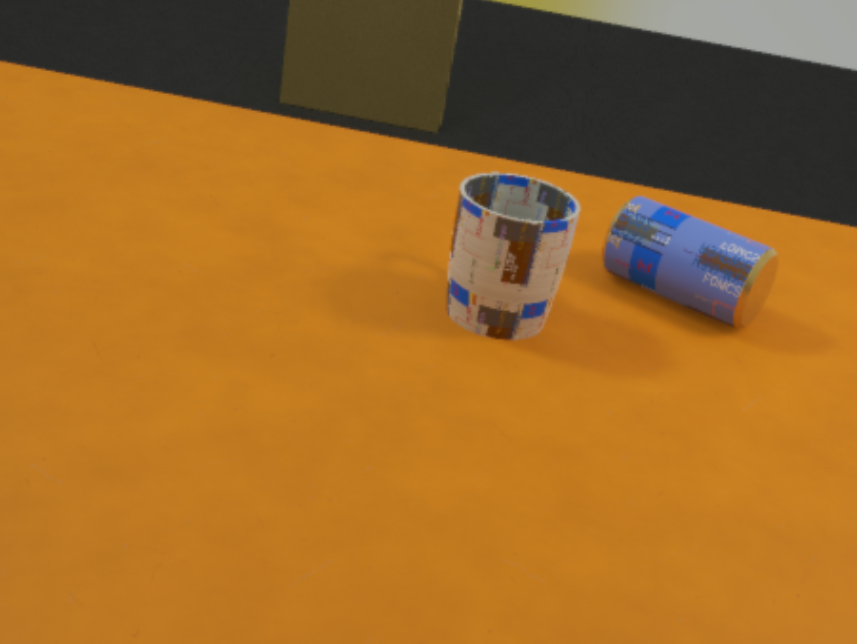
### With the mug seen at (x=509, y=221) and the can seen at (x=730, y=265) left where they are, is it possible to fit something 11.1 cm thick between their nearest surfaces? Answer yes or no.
No

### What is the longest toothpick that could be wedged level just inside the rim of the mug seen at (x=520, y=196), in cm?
7.9

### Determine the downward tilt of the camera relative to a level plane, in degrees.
28

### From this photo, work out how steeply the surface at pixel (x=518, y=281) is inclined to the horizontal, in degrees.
87

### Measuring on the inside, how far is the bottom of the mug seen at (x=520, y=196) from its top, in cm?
8.6

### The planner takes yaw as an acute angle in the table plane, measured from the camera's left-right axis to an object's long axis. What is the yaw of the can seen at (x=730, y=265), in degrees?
37

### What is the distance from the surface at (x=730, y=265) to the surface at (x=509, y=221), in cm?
19.4

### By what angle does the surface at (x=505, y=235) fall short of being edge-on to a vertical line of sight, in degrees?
1

